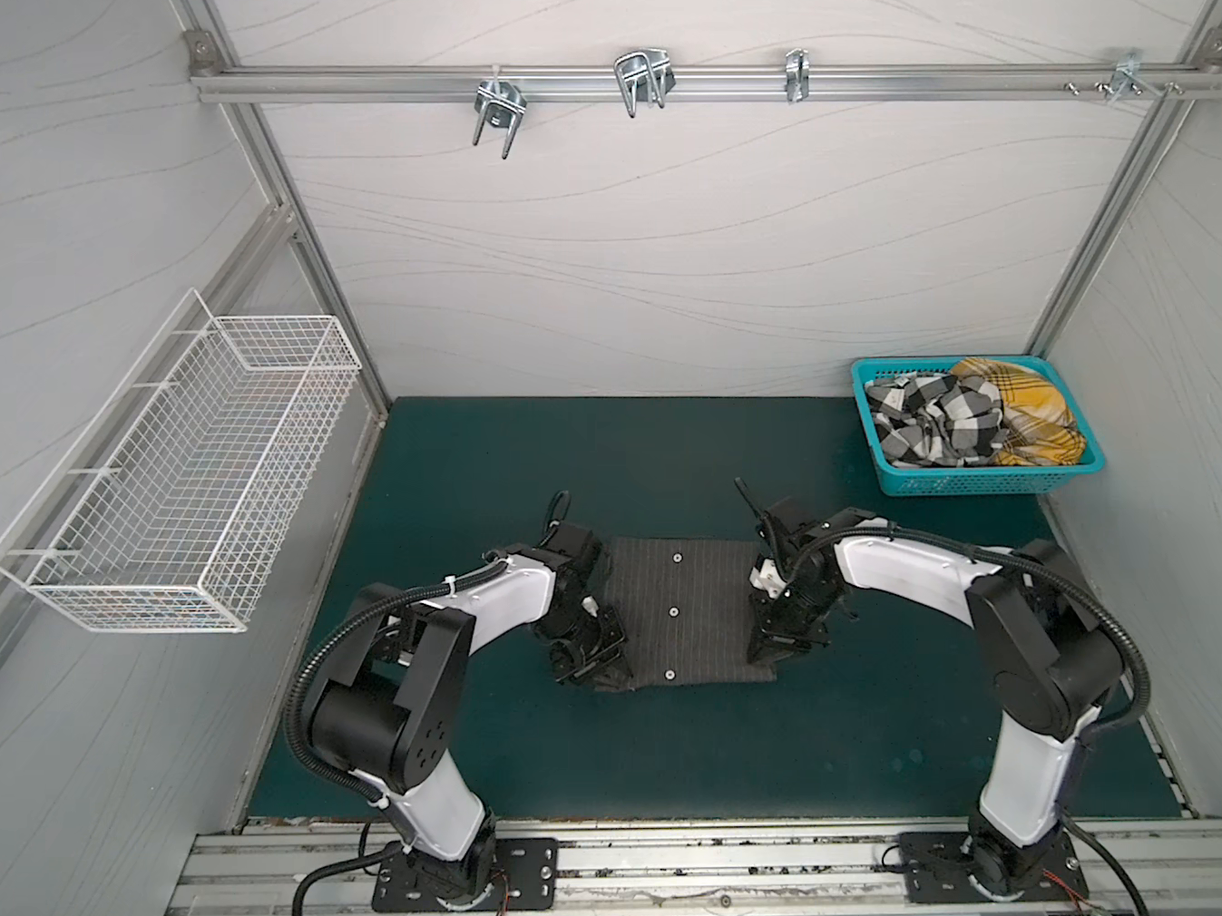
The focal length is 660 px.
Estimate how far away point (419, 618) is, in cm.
52.0
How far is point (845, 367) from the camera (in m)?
1.195
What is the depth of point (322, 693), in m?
0.479
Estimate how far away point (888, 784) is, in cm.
82.9
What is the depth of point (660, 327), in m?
1.155
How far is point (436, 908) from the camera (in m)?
0.727
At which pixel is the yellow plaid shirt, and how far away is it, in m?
(1041, 430), 1.055 m
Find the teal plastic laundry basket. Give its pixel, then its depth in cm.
(1020, 481), 105.9 cm
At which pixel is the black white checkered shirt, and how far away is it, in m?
(923, 417), 1.120 m
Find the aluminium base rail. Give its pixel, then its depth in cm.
(222, 874), 76.3 cm
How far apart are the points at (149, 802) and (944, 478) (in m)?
1.103
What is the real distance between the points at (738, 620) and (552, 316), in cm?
59.2
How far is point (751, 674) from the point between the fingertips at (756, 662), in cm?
3.1
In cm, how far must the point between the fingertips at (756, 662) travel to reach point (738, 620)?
6.1
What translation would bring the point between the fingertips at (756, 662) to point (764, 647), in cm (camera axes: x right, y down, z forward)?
0.0, -4.4, -8.2
